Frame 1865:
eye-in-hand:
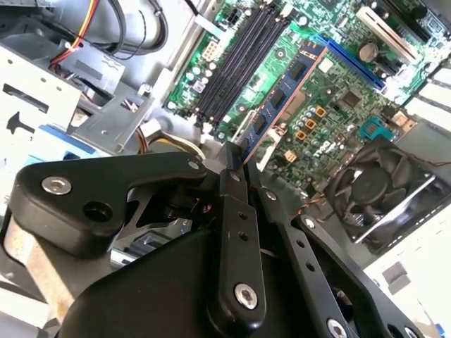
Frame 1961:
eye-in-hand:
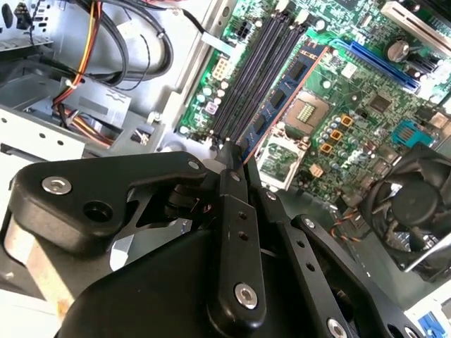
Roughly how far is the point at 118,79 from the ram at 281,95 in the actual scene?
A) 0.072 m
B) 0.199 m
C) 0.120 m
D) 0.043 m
B

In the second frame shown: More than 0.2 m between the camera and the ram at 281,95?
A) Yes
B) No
B

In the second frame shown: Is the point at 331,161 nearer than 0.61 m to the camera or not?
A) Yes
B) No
A

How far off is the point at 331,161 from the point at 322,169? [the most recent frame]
0.017 m

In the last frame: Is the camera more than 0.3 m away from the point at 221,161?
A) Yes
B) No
B

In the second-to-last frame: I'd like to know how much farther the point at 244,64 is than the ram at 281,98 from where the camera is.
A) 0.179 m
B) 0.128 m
A

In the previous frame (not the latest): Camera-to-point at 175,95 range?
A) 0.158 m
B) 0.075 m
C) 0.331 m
C

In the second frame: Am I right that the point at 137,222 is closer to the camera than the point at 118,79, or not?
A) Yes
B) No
A

